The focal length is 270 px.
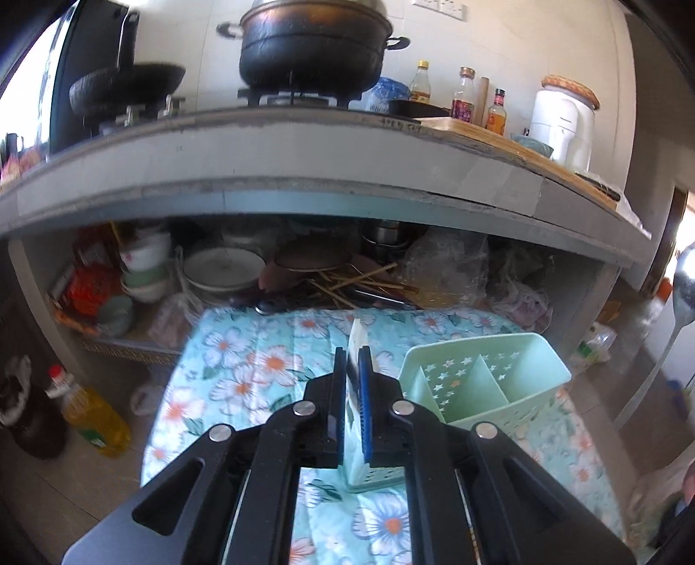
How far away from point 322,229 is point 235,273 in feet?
0.782

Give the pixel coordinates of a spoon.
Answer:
(684, 283)

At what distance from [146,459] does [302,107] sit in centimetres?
37.7

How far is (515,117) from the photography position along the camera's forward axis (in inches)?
24.44

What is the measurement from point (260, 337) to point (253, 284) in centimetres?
20.1

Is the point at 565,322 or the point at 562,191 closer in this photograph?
the point at 562,191

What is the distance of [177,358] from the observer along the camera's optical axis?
454mm

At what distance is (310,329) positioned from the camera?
14.51 inches

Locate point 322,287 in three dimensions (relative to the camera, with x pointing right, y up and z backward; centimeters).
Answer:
(-5.2, 1.1, -55.0)

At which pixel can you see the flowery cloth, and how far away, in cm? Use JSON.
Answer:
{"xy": [261, 370], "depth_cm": 29.9}

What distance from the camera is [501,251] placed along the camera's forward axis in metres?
0.627

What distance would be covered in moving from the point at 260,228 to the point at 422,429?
666mm

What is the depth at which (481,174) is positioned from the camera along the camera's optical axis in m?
0.232

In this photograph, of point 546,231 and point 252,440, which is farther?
point 546,231

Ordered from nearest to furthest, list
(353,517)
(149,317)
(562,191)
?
(353,517) → (562,191) → (149,317)

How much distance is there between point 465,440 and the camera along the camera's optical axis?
0.067 meters

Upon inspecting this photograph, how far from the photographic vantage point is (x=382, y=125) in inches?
7.96

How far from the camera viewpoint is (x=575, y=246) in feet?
1.111

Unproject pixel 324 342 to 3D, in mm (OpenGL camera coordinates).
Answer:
(-32, -66, -351)
